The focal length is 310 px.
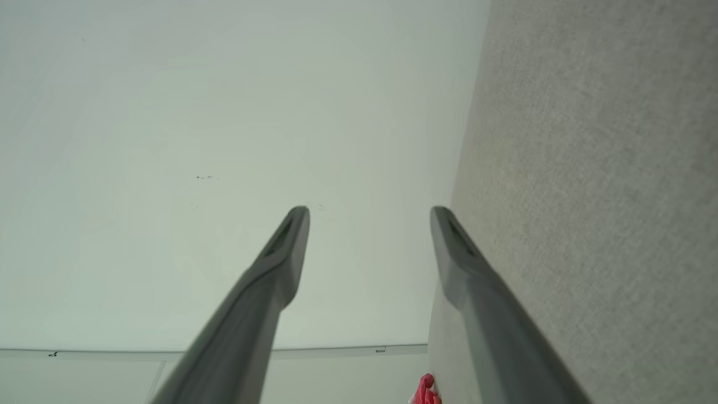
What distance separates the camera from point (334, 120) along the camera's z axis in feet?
1.964

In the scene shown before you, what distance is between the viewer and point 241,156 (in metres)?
0.659

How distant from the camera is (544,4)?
202 millimetres

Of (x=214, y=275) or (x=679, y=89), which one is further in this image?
(x=214, y=275)

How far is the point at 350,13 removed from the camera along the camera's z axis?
1.601ft

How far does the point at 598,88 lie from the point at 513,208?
0.116m

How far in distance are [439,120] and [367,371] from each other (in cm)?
90.8

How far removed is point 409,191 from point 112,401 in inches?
41.62

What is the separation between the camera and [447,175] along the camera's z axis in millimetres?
663

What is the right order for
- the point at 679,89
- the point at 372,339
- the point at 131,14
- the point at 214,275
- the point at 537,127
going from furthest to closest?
the point at 372,339, the point at 214,275, the point at 131,14, the point at 537,127, the point at 679,89

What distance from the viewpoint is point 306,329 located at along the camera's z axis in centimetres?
105.8

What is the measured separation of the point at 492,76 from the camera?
0.295 metres

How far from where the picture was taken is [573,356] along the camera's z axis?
0.597 ft

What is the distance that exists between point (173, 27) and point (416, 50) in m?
0.421

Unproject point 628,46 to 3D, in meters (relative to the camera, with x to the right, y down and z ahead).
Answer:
(0.130, -0.075, 0.136)

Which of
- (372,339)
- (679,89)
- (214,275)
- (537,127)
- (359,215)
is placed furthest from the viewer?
(372,339)

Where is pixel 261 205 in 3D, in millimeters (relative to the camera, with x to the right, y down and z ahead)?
(-235, 7, 735)

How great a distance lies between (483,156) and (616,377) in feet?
0.719

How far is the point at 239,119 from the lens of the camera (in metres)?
0.609

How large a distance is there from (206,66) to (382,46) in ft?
1.055

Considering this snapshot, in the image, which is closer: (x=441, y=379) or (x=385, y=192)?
(x=441, y=379)

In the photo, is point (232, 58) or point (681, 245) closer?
point (681, 245)

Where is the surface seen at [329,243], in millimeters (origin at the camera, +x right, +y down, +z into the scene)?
(-77, 110, 805)
